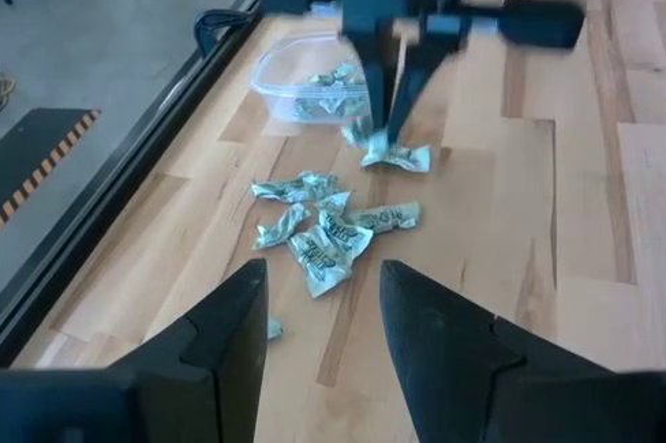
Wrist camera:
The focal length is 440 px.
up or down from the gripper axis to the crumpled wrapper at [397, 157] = down
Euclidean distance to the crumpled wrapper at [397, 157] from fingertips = 28.0 centimetres
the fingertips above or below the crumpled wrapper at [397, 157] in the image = below
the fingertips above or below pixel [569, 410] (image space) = above
